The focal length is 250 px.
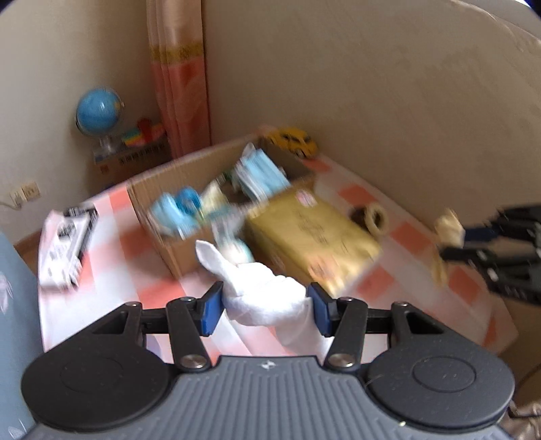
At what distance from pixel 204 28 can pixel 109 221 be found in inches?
27.99

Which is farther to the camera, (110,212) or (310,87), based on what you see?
(310,87)

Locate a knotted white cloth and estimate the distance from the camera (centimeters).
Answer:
(260, 291), 13.2 centimeters

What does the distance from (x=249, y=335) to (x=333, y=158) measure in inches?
15.14

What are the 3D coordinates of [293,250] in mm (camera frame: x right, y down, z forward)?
(25, 23, 249)

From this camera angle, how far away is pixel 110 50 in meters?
0.726

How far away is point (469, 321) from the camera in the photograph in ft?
0.779

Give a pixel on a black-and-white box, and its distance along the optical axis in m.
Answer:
[68,237], 0.300 m

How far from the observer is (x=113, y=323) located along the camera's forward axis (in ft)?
0.254

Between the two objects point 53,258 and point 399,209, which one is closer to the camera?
point 53,258

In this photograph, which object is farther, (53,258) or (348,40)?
(348,40)

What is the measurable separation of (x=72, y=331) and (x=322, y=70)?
582 millimetres

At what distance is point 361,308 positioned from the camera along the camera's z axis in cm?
9.2

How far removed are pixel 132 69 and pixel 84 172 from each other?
0.547 metres

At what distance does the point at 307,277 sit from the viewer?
0.233m

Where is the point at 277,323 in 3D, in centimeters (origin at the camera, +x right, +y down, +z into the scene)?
(0.5, 5.2, 13.0)

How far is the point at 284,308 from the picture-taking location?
0.129 metres

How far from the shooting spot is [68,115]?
30.38 inches

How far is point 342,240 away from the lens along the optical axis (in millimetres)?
259
